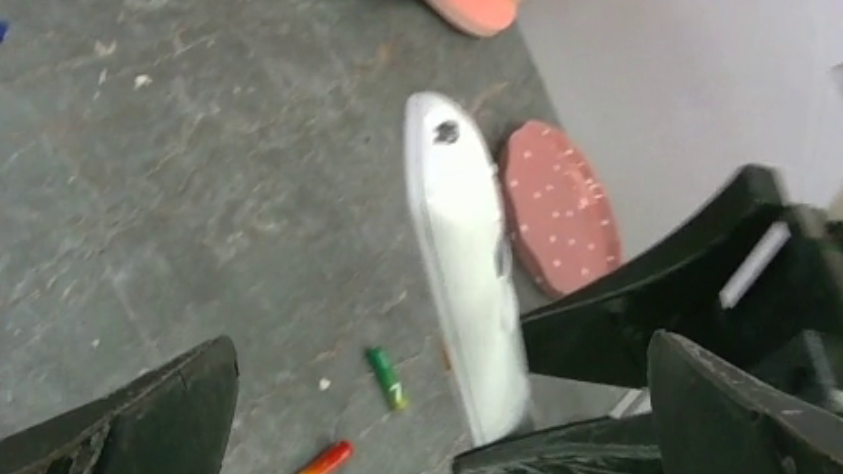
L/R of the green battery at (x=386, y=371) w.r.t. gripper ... left
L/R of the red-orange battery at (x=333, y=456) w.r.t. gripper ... left
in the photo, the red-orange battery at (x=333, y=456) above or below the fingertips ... below
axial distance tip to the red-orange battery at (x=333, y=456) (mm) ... 96
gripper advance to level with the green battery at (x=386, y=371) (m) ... 0.163
